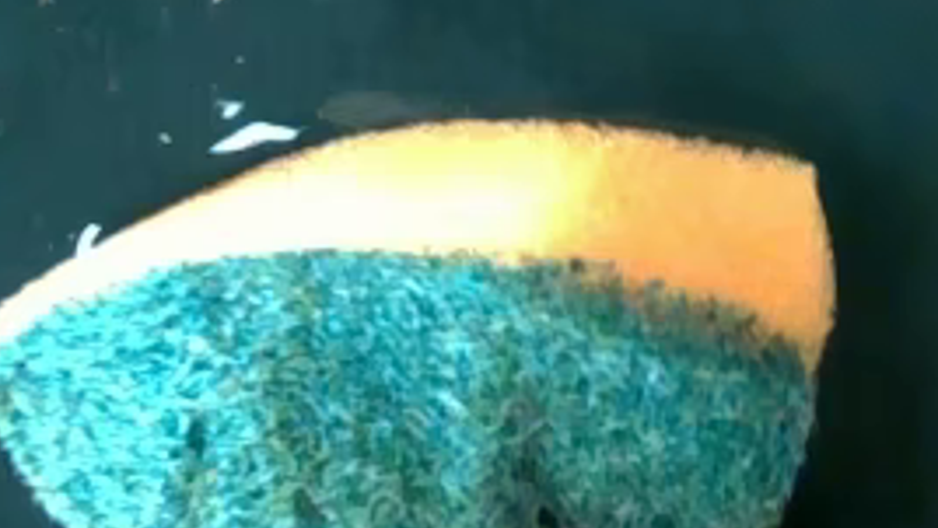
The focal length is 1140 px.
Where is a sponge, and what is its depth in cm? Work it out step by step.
Pixel: (425, 372)
Edges: (50, 512), (778, 512)
Size in pixels = 778 - 50 = 728 px
Actual size ≈ 4.8 cm
Distance = focal length * actual size / size in pixels = 1140 * 4.8 / 728 = 7.5 cm
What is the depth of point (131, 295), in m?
0.070
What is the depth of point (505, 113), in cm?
9.3
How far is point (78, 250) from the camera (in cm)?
9.6
